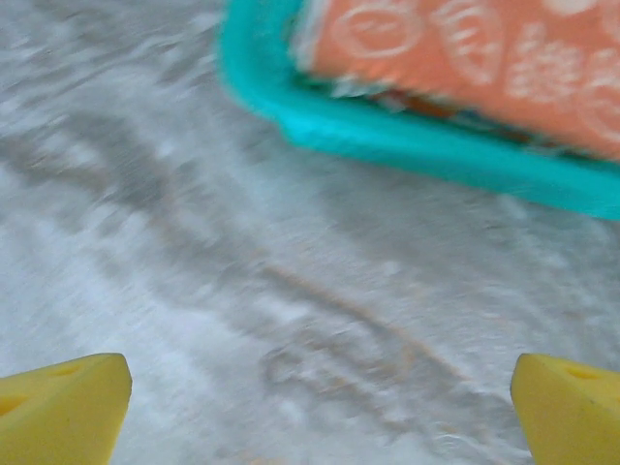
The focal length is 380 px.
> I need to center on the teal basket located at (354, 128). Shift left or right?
Easy: right.
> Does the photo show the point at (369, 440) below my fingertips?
Yes.
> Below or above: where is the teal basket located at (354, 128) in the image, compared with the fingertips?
In the image, the teal basket located at (354, 128) is above the fingertips.
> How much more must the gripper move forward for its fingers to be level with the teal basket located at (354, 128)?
11 centimeters.
